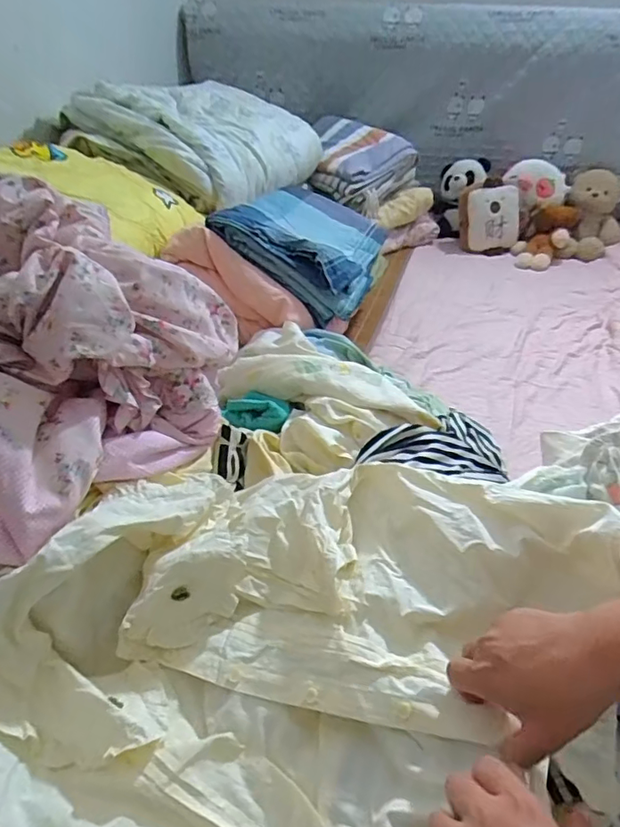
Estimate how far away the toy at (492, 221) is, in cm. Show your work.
Edges: (488, 180), (488, 253)
Physical size ≈ 21.5 cm
Size in pixels = 253 − 180 = 73 px
Focal length ≈ 530 px
Distance = focal length × physical size / size in pixels = 530 × 21.5 / 73 = 156.1 cm
